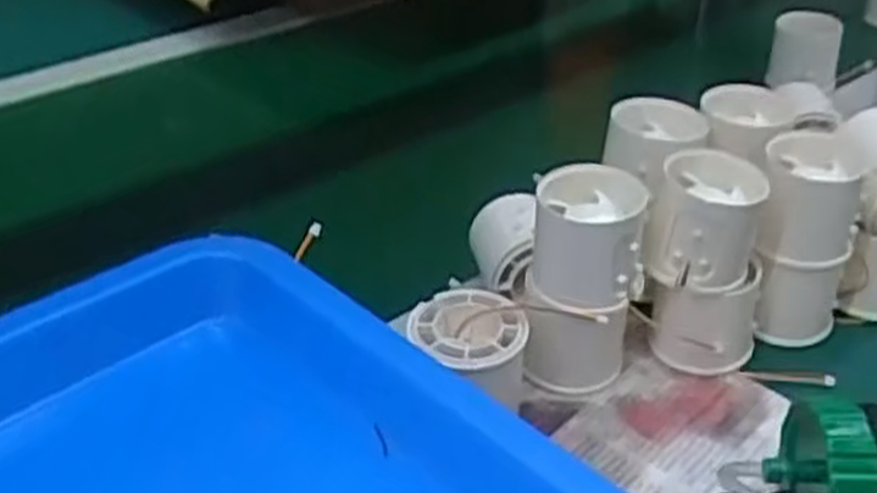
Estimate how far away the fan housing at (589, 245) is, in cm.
45.7
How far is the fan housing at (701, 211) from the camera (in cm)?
47.4
